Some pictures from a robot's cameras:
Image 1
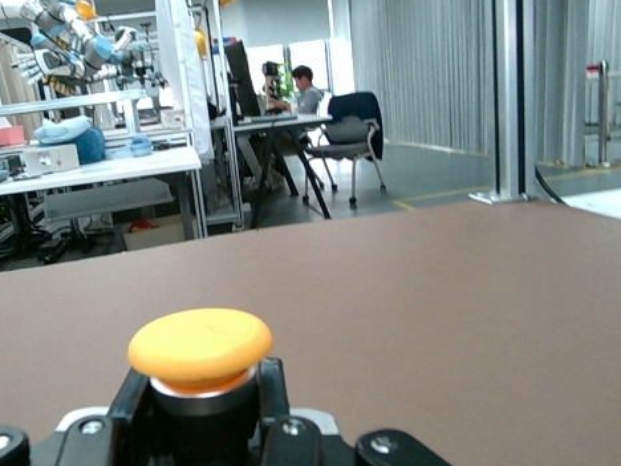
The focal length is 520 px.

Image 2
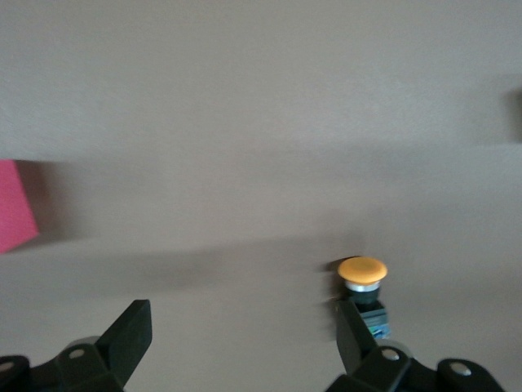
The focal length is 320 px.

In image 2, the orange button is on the right.
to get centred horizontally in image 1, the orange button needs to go right.
